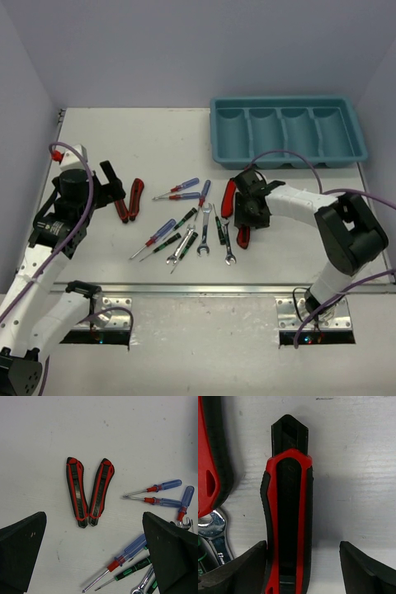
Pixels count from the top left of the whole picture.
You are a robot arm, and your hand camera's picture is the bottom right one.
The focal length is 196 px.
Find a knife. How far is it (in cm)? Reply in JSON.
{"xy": [287, 530], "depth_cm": 12.7}
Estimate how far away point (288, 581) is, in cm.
14.5
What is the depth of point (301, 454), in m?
0.11
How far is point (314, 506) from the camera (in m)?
0.14
